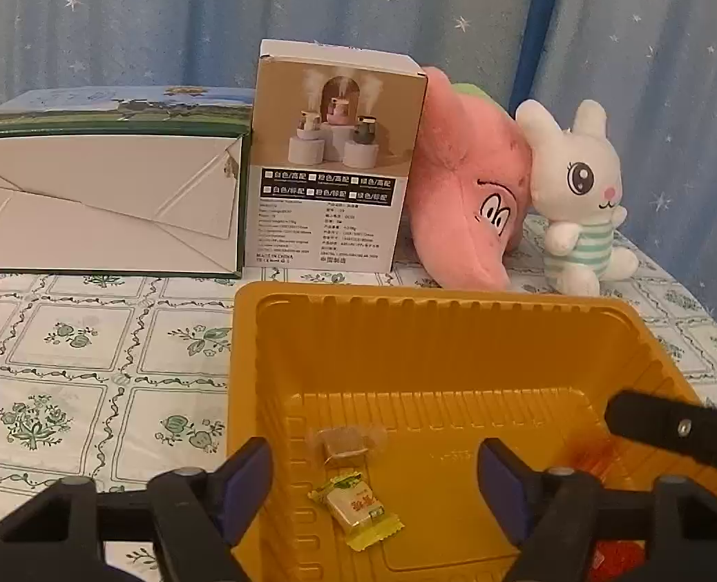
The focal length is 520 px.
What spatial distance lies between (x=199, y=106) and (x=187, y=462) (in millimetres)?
298

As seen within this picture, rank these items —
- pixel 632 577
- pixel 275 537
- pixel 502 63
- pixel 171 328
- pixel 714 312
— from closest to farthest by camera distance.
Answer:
pixel 632 577 < pixel 275 537 < pixel 171 328 < pixel 502 63 < pixel 714 312

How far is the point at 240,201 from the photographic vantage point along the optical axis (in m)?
0.387

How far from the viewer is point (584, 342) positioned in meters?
0.334

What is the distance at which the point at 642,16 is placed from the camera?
515mm

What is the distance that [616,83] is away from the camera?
0.569 m

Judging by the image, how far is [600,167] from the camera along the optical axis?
16.73 inches

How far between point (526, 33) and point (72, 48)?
63.4 centimetres

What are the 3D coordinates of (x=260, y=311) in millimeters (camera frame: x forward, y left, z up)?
(278, 54, -11)

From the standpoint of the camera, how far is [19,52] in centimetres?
63.6

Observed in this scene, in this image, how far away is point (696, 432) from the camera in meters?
0.134

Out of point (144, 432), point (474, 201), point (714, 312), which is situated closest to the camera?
point (144, 432)

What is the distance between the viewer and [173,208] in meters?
0.379

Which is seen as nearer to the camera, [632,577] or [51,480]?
[632,577]

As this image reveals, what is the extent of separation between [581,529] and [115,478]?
0.244m

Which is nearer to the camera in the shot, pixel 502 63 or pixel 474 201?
pixel 474 201

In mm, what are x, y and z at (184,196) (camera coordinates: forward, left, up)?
(377, 133, 74)

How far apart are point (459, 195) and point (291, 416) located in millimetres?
248

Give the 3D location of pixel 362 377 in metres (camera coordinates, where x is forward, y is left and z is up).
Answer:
(0.316, -0.003, -0.054)

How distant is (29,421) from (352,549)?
8.00 inches

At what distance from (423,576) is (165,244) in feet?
1.011

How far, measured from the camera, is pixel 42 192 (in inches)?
13.83

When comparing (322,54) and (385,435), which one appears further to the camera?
(322,54)
